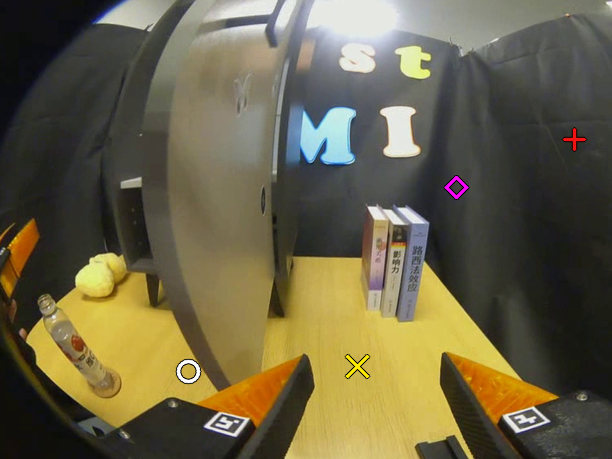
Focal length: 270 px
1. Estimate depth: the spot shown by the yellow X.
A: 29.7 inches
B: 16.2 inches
B
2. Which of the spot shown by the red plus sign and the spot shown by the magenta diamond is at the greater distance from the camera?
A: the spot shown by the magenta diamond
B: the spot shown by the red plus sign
A
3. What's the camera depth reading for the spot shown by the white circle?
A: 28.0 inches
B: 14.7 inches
B
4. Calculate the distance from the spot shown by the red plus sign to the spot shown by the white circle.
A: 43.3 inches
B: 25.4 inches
A
